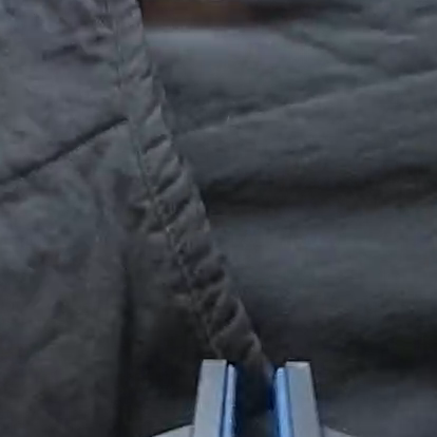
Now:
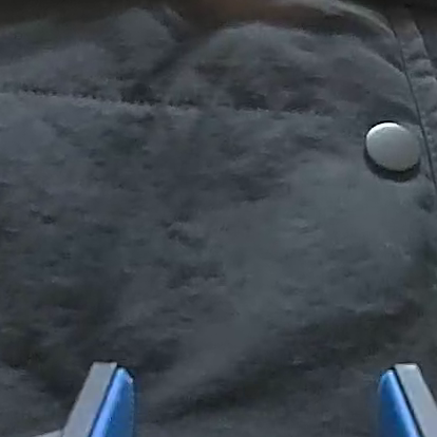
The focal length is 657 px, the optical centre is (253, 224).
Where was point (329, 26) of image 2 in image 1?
out of view
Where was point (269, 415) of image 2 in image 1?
out of view
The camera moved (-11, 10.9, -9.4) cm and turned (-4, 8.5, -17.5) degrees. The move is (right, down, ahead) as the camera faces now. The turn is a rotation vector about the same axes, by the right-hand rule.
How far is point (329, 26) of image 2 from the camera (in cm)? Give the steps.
Match in image 1: out of view, so can't triangulate
Depth: about 17.5 cm
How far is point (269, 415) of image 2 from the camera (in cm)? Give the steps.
Match in image 1: out of view, so can't triangulate
Depth: about 12.2 cm
